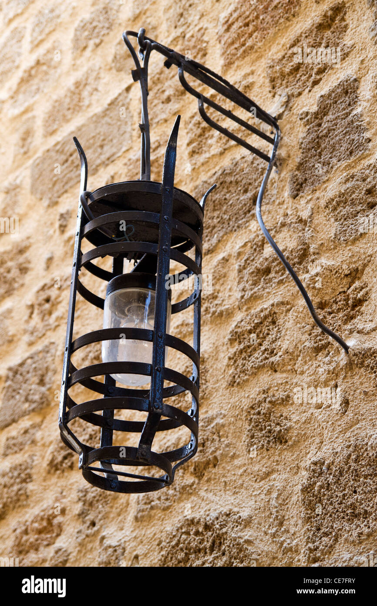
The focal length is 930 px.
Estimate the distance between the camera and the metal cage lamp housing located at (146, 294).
Around 1.45 meters
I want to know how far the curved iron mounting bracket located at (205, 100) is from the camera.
Around 1.78 meters
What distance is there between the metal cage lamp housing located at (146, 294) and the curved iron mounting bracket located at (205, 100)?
Around 0.50 meters
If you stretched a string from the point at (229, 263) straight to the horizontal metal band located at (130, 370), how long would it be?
Around 0.61 meters
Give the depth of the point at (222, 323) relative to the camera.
Around 1.86 meters
